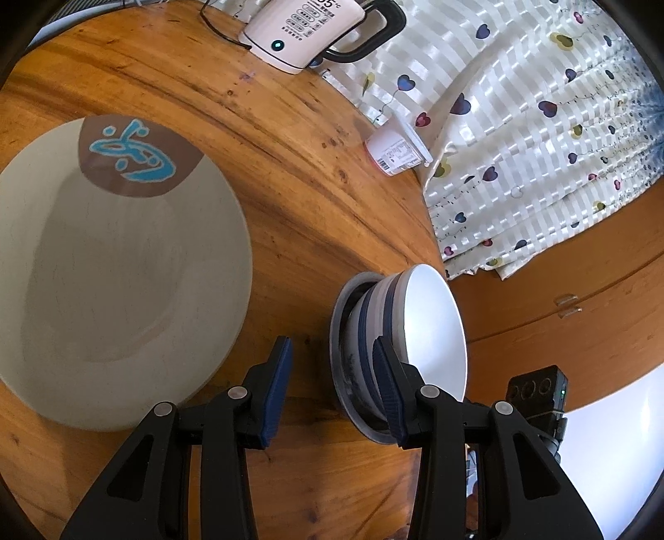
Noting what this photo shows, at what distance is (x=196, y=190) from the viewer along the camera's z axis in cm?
11.6

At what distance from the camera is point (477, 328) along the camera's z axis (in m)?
0.951

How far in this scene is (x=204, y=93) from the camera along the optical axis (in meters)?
0.178

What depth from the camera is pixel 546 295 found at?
0.754 meters

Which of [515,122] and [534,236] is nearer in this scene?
[515,122]

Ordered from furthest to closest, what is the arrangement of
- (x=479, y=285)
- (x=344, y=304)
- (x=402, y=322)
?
(x=479, y=285) > (x=344, y=304) > (x=402, y=322)

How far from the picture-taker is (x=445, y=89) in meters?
0.473

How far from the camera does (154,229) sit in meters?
0.099

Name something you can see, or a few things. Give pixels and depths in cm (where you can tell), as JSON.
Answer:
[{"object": "round wooden table", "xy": [311, 187], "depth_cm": 24.9}, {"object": "white electric kettle", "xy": [307, 29]}, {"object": "big beige plate", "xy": [124, 270], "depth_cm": 8.4}, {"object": "pink yoghurt cup", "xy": [394, 153], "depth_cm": 39.7}, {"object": "heart-print curtain", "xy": [539, 145]}, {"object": "small grey plate", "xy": [338, 332], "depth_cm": 15.3}]

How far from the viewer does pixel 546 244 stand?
76.0 cm

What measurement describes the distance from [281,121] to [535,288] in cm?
108.3

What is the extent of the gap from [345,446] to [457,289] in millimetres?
1072

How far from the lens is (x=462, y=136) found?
0.503 metres

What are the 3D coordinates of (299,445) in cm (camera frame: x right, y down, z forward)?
(-2.0, 10.8, 13.8)

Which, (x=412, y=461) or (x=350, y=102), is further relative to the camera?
(x=350, y=102)

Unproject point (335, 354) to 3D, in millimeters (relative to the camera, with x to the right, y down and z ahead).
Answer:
(3, 41, 135)

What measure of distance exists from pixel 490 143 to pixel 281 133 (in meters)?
0.626

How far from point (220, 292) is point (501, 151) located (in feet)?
2.571
